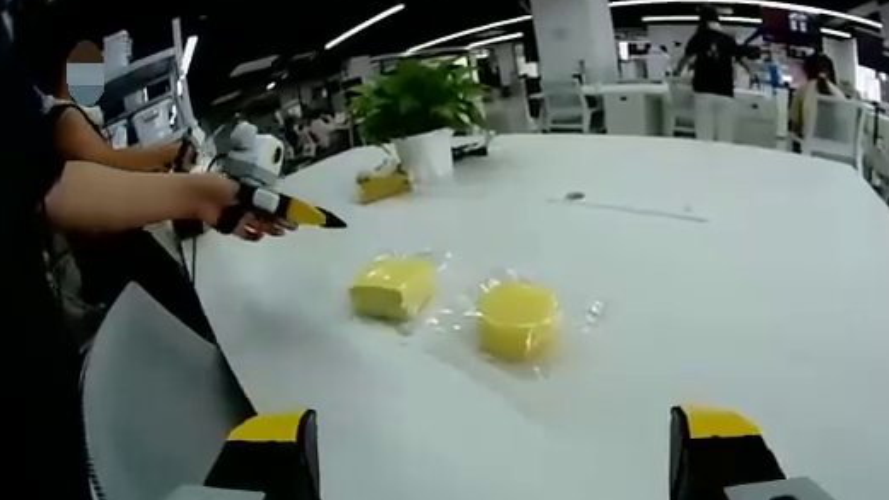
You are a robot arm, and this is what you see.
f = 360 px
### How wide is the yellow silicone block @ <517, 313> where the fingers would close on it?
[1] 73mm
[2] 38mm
1

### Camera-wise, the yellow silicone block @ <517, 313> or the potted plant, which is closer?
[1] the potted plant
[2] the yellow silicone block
2

